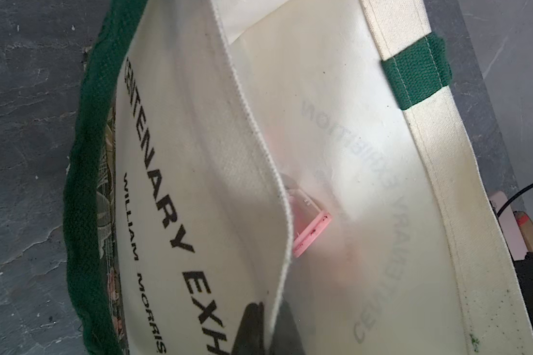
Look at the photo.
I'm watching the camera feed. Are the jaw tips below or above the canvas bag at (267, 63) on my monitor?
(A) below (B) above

A

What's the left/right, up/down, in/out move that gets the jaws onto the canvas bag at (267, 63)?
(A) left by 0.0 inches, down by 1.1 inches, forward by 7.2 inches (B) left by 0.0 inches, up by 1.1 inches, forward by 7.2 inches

B

